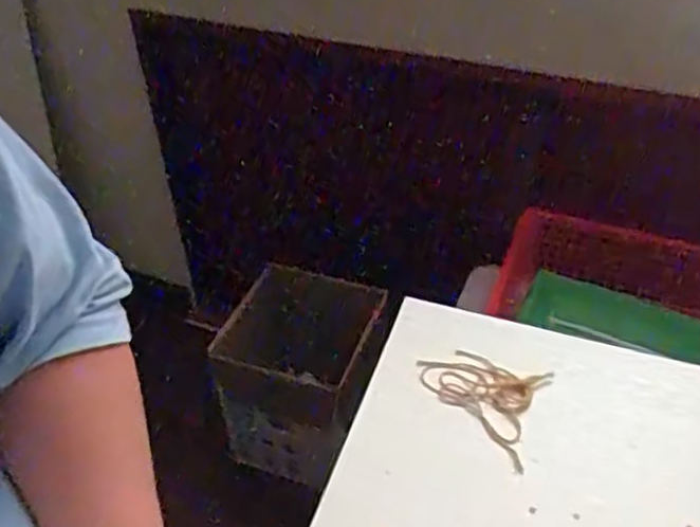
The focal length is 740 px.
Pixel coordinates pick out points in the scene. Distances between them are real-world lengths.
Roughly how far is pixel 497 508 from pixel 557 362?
16.2 cm

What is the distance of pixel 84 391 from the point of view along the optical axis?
35.9 cm

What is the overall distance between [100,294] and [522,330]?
440 millimetres

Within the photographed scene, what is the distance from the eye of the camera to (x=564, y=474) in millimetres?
597

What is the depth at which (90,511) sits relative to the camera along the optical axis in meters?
0.337

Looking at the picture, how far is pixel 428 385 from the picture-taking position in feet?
2.150

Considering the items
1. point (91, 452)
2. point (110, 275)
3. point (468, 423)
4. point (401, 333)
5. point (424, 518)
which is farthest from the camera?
point (401, 333)

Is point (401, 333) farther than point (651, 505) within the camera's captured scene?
Yes

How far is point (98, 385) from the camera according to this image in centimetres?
36.6

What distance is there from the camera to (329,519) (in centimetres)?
55.8

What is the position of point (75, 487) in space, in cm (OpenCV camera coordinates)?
(-12.7, 10.4, 33.9)

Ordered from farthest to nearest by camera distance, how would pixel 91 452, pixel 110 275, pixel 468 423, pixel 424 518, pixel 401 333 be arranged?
pixel 401 333
pixel 468 423
pixel 424 518
pixel 110 275
pixel 91 452

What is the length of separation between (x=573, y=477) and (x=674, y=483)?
85 millimetres

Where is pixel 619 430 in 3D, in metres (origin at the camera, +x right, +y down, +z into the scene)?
(0.234, 0.145, 0.633)

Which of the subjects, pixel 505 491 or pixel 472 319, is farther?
pixel 472 319

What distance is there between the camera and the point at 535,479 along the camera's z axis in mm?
588

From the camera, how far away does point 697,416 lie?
0.646 m

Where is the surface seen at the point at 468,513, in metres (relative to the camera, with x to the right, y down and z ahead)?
(0.093, 0.196, 0.570)

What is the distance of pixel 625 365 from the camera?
0.683 m

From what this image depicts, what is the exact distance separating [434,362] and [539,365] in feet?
0.316

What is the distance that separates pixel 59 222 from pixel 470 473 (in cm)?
38.4

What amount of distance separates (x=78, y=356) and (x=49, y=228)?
2.52 inches

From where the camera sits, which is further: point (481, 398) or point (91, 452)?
point (481, 398)
